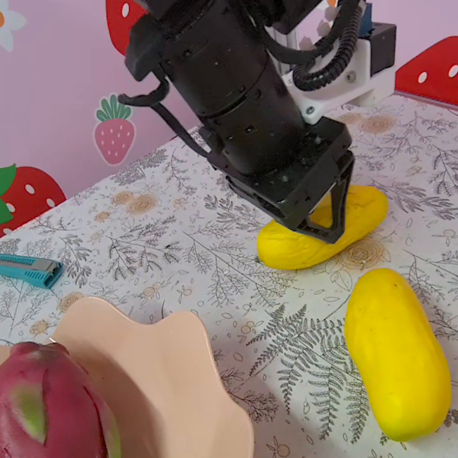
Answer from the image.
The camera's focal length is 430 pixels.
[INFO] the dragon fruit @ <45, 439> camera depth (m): 0.236
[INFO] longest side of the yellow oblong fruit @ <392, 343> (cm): 10.7
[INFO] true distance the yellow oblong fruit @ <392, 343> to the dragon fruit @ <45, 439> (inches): 8.2
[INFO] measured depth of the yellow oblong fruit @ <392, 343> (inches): 10.4
